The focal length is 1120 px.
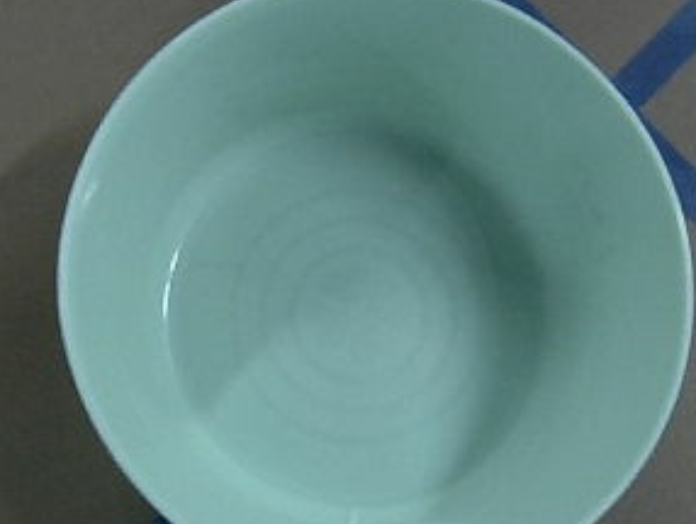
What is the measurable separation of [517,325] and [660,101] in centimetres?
6.8

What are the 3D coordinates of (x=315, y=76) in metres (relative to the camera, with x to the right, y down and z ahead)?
(-0.007, -0.039, 0.243)

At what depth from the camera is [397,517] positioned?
23.8 centimetres

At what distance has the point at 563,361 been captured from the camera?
0.787 ft

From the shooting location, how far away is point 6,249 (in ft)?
0.823

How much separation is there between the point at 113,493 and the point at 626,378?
11.2cm

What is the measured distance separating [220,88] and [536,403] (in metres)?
0.093

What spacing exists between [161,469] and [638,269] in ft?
0.336

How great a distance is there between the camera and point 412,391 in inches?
9.69

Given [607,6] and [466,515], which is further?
[607,6]

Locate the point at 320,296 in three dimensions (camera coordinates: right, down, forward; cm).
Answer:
(-0.6, 0.8, 25.0)

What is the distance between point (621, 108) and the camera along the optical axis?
0.222m

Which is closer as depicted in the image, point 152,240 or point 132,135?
point 132,135

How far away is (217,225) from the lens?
249 millimetres

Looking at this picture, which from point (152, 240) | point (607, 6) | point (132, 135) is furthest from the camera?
point (607, 6)

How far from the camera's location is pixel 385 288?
0.251 metres

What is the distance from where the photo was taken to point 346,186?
0.255m

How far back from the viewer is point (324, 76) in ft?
0.798

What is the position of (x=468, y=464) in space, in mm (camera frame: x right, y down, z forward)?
(26, 44, 241)

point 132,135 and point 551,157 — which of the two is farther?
point 551,157

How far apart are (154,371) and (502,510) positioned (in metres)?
0.078

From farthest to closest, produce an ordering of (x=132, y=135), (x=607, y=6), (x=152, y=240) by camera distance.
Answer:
1. (x=607, y=6)
2. (x=152, y=240)
3. (x=132, y=135)

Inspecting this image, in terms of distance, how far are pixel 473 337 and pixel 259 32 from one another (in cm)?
8.0
